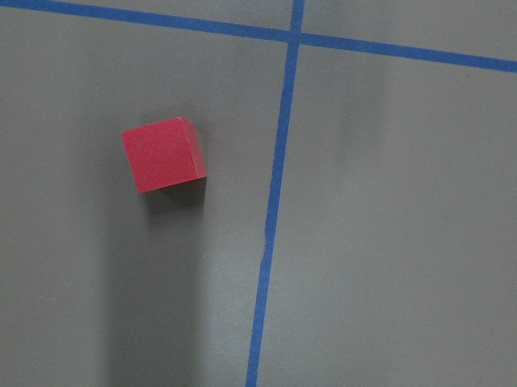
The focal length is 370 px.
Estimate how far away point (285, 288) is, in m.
0.352
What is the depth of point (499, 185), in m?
0.348
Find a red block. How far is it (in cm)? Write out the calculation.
Pixel: (162, 149)
Opposite edges: (129, 162), (198, 145)
Size in the image = √((198 − 129)² + (162 − 145)²) = 71 px
Actual size ≈ 5.7 cm
Distance = focal length × actual size / size in the image = 370 × 5.7 / 71 = 29.7 cm
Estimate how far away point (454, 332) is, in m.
0.358
